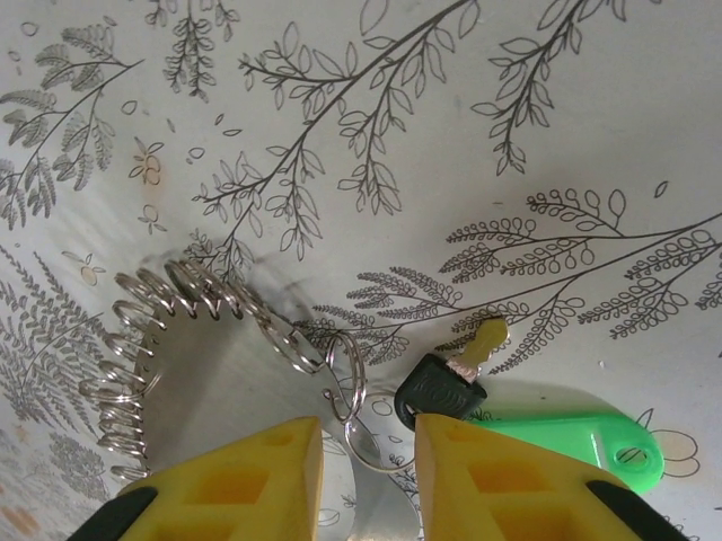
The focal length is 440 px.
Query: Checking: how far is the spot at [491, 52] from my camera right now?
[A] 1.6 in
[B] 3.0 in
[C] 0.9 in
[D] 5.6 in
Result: [B]
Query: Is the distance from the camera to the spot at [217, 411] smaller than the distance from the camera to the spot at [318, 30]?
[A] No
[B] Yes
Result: [A]
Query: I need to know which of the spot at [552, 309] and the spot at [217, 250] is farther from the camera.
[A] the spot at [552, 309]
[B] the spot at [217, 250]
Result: [B]
